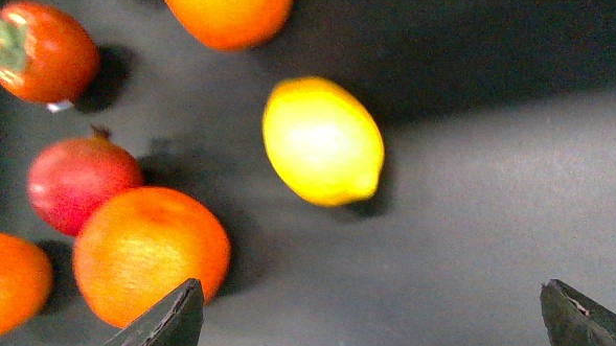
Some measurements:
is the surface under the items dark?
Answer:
Yes, it's dark
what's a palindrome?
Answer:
A palindrome is a word or phrase that reads the same forwards and backwards, like "level".
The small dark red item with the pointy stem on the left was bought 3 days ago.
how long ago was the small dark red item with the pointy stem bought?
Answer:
3 days ago
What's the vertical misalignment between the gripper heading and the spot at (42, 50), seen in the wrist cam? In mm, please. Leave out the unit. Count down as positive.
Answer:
-7
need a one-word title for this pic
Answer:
Fruit
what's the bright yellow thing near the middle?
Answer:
A lemon
